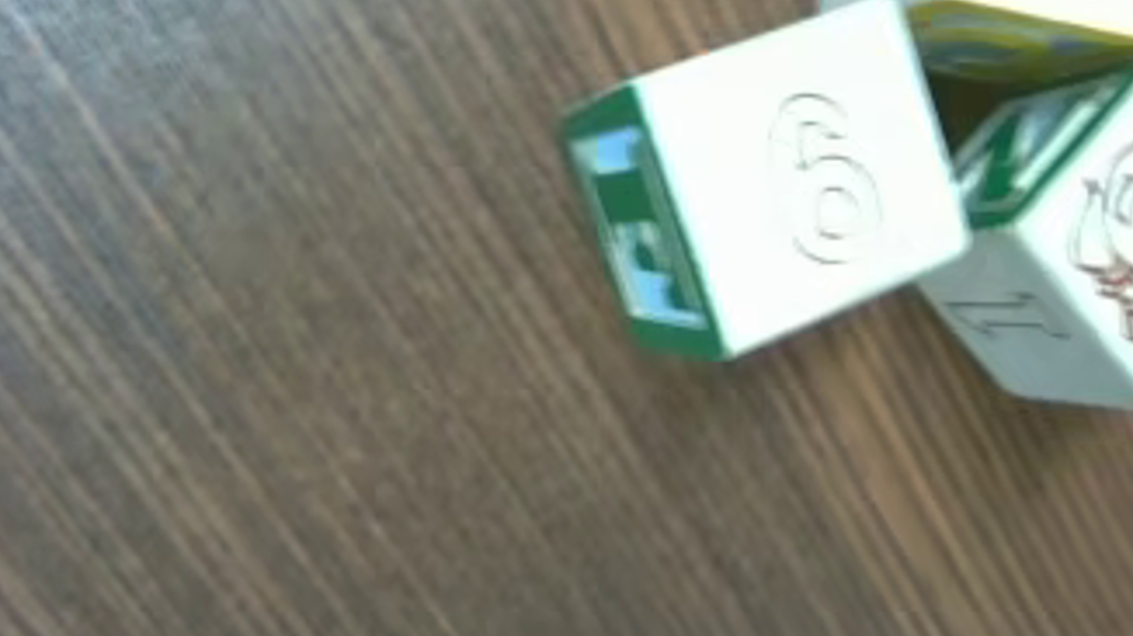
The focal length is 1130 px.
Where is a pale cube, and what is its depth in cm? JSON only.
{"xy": [762, 175], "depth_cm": 11.2}
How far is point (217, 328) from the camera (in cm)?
12.6
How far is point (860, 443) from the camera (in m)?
0.150
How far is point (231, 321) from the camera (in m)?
0.127
